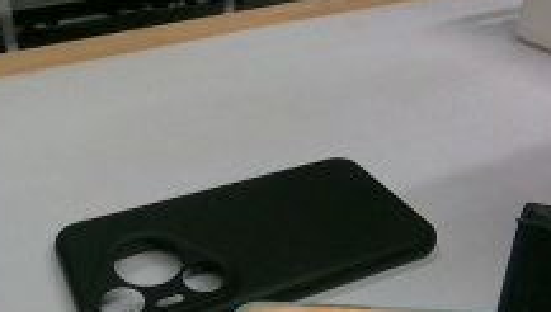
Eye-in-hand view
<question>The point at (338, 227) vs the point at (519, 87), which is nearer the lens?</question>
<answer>the point at (338, 227)</answer>
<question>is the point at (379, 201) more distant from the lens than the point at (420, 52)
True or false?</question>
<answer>false</answer>
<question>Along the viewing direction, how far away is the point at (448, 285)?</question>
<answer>approximately 25.1 cm</answer>
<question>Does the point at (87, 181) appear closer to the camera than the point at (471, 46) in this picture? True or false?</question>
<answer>true</answer>
